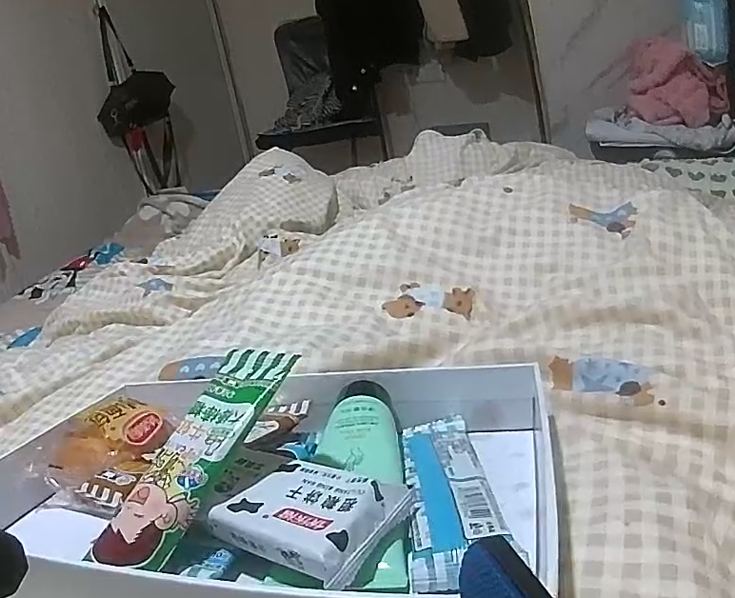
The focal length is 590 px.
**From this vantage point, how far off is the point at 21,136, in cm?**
164

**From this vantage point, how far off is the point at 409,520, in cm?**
21

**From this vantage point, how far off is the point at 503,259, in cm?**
52

